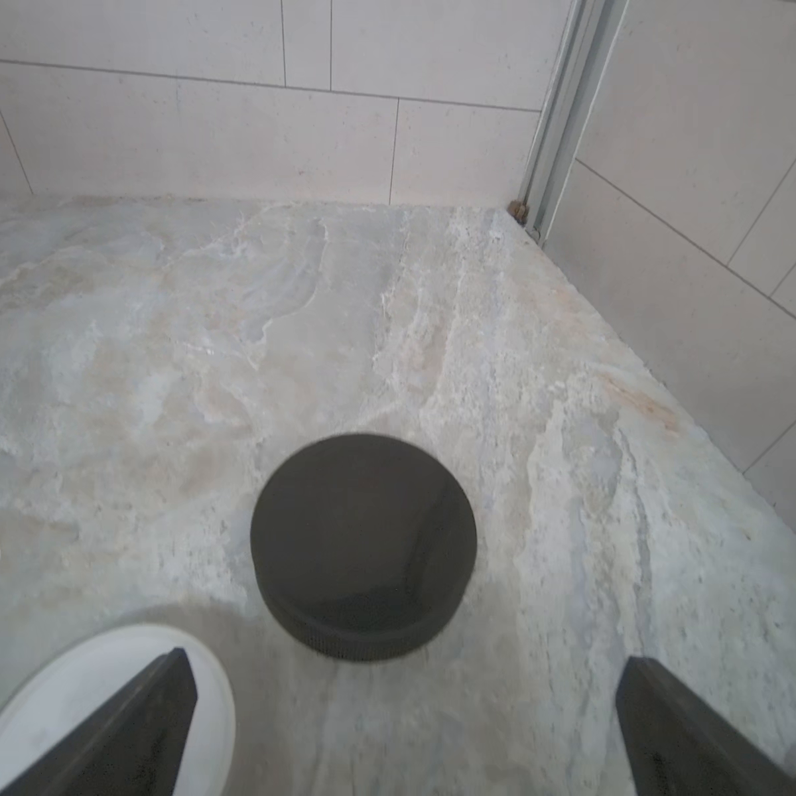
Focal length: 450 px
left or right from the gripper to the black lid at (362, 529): left
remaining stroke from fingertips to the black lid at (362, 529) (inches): 3
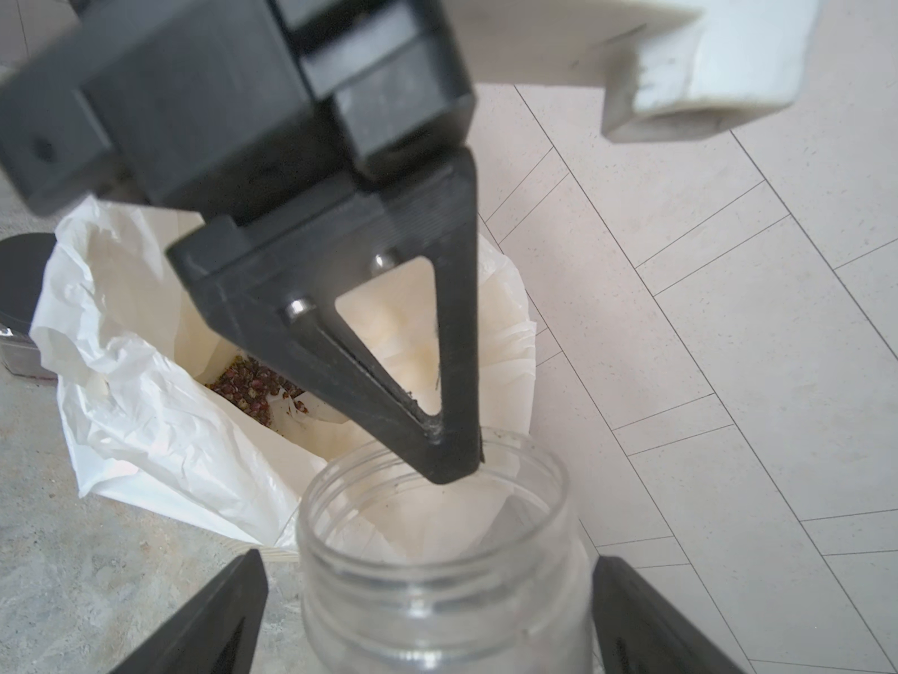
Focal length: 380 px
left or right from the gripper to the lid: left
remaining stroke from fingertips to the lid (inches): 9
